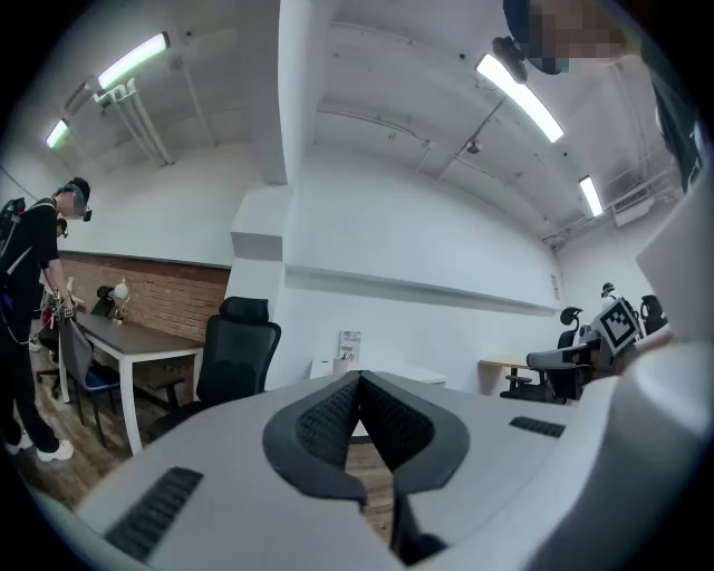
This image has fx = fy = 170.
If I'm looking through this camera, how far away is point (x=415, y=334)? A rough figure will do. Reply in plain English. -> Roughly 1.5 m from the viewpoint.
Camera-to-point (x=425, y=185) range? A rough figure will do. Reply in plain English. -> Its depth is about 2.0 m.
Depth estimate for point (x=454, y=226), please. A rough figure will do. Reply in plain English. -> The depth is 1.9 m.
